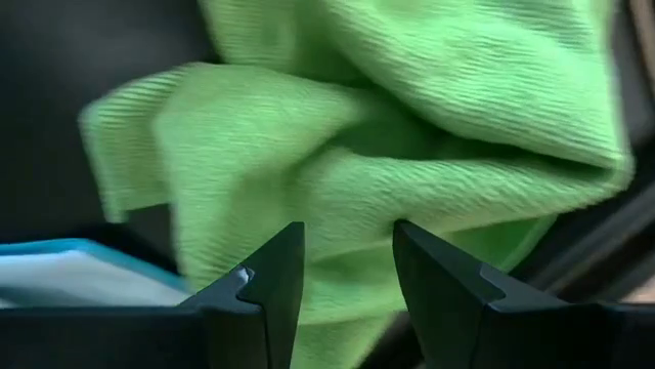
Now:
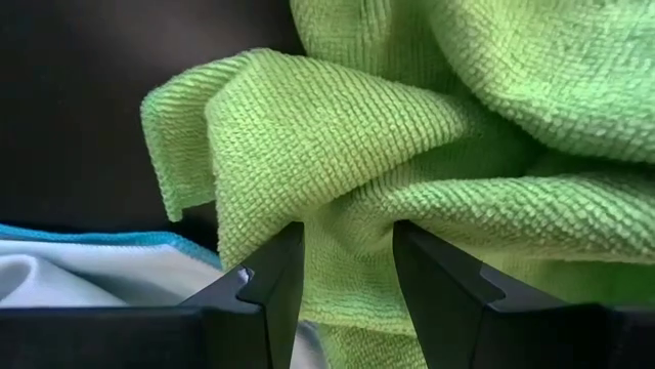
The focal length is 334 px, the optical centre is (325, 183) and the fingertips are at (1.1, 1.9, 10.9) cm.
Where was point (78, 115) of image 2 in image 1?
out of view
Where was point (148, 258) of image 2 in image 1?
[57, 265]
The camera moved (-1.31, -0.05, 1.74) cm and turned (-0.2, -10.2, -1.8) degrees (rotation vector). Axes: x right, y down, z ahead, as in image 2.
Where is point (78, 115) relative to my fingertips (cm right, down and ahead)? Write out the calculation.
Same point in image 1: out of view, so can't triangulate
Depth by eye ~ 12.1 cm
Right of the camera ~ -9.1 cm
Down from the camera ~ -2.5 cm
From the fingertips = (right, down, depth) - fingertips = (-9.1, -2.5, 12.1) - (1.1, 1.9, 10.9) = (-10.2, -4.4, 1.2) cm
If I closed now, would that point be between the fingertips? no
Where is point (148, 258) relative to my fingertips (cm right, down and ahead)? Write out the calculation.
Same point in image 1: (57, 265)
Lens distortion: small
Corrected for the turn = (57, 265) rotated by (0.2, 10.2, 1.8) degrees = (141, 248)
Shift in y = 248 - 258 = -10 px
Pixels from centre = 248 - 183 = 65 px
Depth = (focal length * move down - pixels from centre * move ahead) / shift = (334 * (-0.05) - 65 * 1.74) / (-10) = (-16.7 - 113.1) / (-10) = -129.8 / (-10) = 13.0 cm
Right of the camera = (x - centre x) * depth / focal length = (148 - 325) * 13.0 / 334 = -6.9 cm
Down from the camera = (y - centre y) * depth / focal length = (258 - 183) * 13.0 / 334 = 2.9 cm
From the fingertips = (right, down, depth) - fingertips = (-6.9, 2.9, 13.0) - (1.1, 1.9, 10.9) = (-8.0, 1.0, 2.1) cm
If I closed now, would that point be between the fingertips? no
